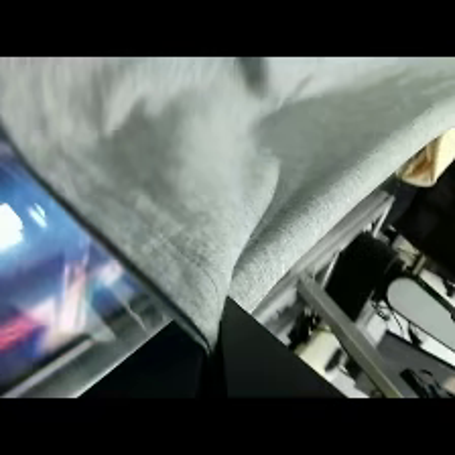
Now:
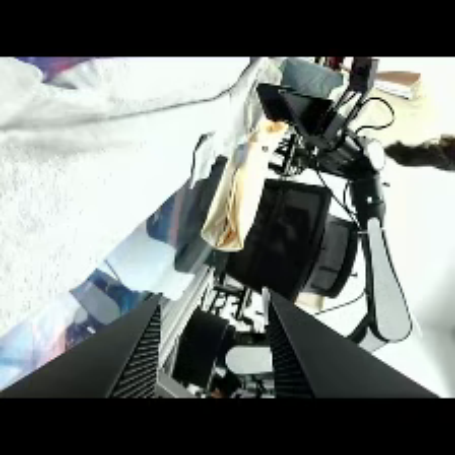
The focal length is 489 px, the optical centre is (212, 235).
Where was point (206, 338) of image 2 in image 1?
[369, 261]
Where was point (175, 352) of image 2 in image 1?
[331, 267]
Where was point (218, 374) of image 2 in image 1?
[373, 306]
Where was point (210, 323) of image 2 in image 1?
[376, 248]
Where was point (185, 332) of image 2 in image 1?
[347, 250]
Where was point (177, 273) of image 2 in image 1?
[355, 175]
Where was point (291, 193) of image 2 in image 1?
out of view
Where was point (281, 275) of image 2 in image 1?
out of view
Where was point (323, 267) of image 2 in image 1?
out of view
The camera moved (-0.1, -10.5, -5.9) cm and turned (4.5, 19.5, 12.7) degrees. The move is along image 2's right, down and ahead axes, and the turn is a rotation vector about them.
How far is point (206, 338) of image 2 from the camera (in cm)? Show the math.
In image 1: (369, 261)
Lens distortion: small
Corrected for the turn = (369, 261) rotated by (-4.5, -19.5, -12.7) degrees = (205, 282)
Parallax in y = 282 - 338 = -56 px
Pixels from centre = 282 - 235 = 47 px
Depth = (focal length * move down - pixels from centre * move ahead) / parallax = (489 * (-10.5) - 47 * (-5.9)) / (-56) = (-5134.5 - (-277.3)) / (-56) = -4857.2 / (-56) = 86.7 cm
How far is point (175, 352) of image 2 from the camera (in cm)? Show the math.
In image 1: (331, 267)
Lens distortion: small
Corrected for the turn = (331, 267) rotated by (-4.5, -19.5, -12.7) degrees = (172, 296)
Parallax in y = 296 - 352 = -56 px
Pixels from centre = 296 - 235 = 61 px
Depth = (focal length * move down - pixels from centre * move ahead) / parallax = (489 * (-10.5) - 61 * (-5.9)) / (-56) = (-5134.5 - (-359.9)) / (-56) = -4774.6 / (-56) = 85.3 cm
